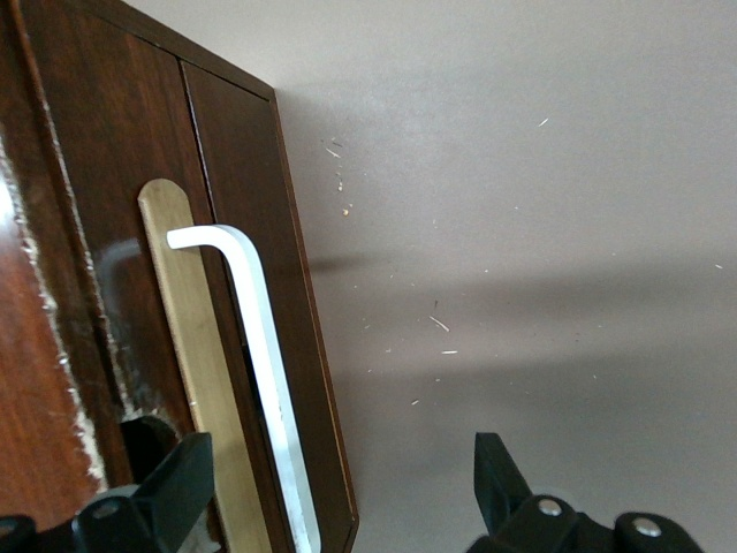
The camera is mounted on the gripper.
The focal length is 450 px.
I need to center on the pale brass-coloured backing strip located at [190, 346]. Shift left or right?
Left.

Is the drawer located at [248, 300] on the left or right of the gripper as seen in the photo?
Left.

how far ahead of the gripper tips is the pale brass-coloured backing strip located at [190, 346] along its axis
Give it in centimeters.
0.8 centimeters.

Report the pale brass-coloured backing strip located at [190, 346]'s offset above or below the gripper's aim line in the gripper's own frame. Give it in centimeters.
Up: 3.7 centimeters.

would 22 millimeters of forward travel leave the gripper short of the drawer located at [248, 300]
No.

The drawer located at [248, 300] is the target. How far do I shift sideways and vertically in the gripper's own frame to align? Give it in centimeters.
Left: 3.7 centimeters, up: 5.4 centimeters.

